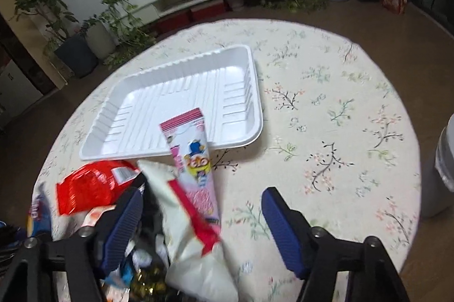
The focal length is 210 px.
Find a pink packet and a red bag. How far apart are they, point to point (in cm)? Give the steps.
Pink packet: pixel (196, 159), depth ≈ 18.8 cm
Red bag: pixel (91, 190), depth ≈ 21.5 cm
Offset across the image ≈ 13.1 cm
Depth offset = 21.5 − 18.8 = 2.7 cm
Total distance = √(offset across the image² + depth offset²) = √(13.1² + 2.7²) = 13.4 cm
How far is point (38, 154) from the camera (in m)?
1.68
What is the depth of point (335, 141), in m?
0.18
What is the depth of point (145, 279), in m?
0.13
